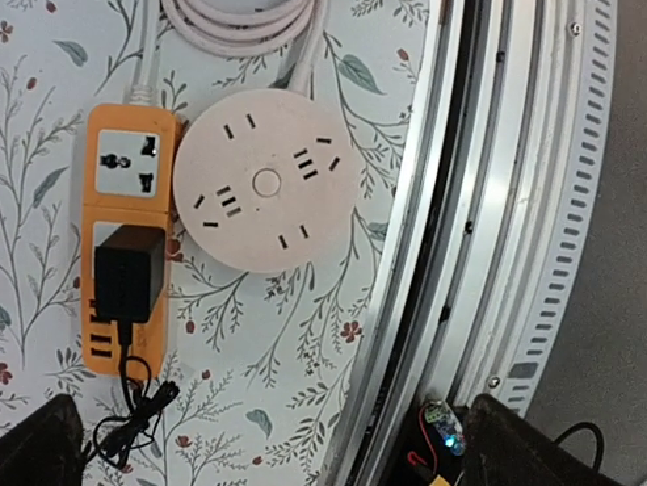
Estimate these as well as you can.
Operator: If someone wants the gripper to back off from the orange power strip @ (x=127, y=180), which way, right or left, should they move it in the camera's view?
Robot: right
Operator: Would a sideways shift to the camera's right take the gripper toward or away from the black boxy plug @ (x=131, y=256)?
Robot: away from
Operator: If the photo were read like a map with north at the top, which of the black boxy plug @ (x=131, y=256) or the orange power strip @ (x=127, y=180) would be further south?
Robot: the black boxy plug
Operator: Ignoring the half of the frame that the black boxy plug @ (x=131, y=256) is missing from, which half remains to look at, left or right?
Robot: left
